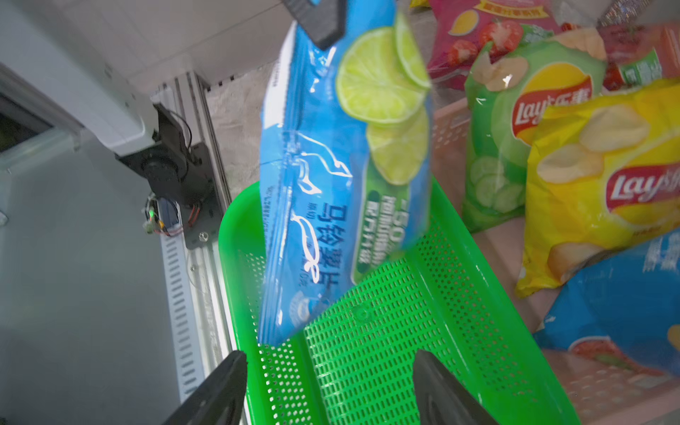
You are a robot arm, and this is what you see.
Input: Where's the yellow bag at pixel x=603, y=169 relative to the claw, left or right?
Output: right
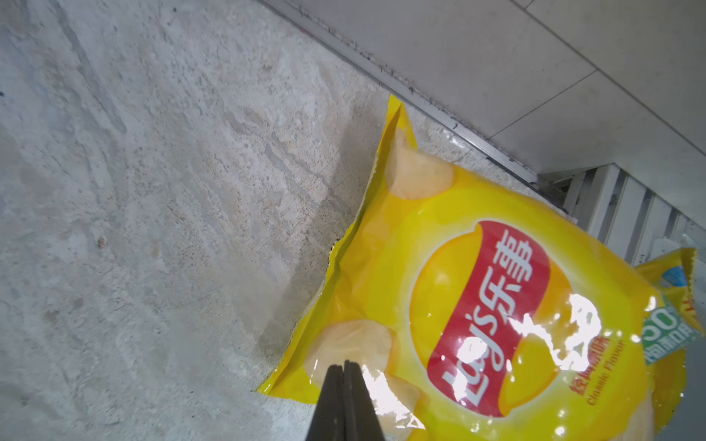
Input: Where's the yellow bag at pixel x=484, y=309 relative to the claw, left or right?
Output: right
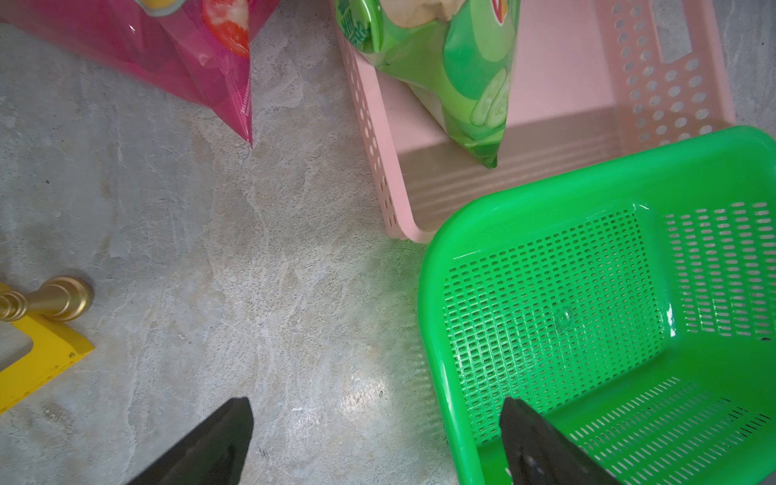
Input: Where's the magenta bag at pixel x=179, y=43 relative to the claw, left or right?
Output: left
